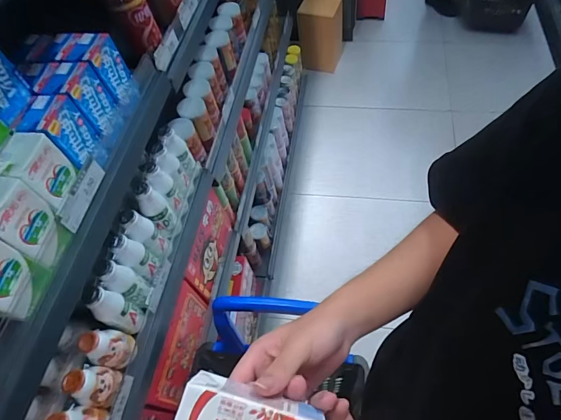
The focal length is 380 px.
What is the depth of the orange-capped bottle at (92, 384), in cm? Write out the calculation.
Endpoints: (62, 384), (121, 384)
True span ≈ 9.2 cm
Span in pixels = 121 − 62 = 59 px
Distance from the camera = focal length × true span ÷ span in pixels = 380 × 9.2 ÷ 59 = 59.3 cm
